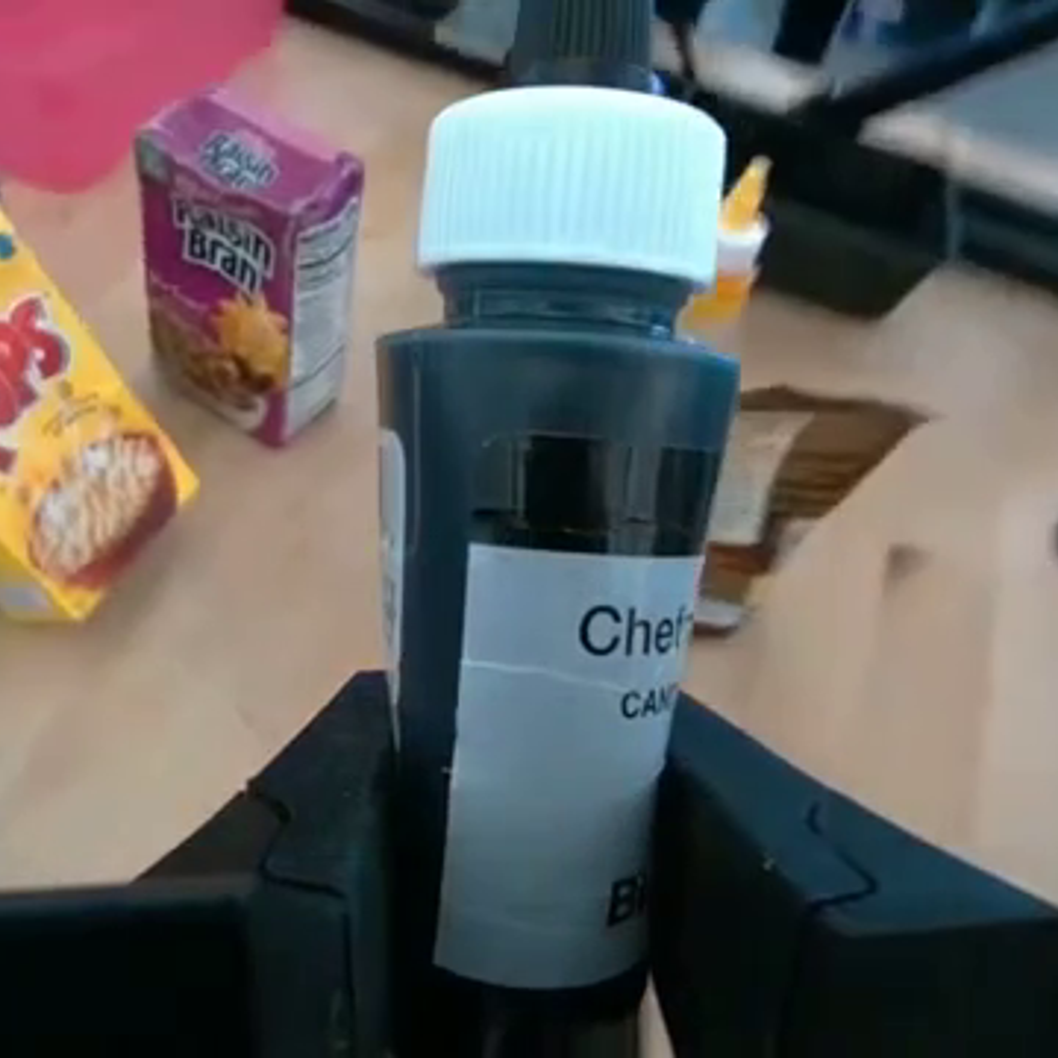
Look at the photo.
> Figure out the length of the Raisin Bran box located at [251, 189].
Physically, the Raisin Bran box located at [251, 189] is about 12.2 centimetres in length.
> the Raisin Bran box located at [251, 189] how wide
Measured across, the Raisin Bran box located at [251, 189] comes to 8.1 centimetres.
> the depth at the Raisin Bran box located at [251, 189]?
The camera is separated from the Raisin Bran box located at [251, 189] by 32.0 centimetres.
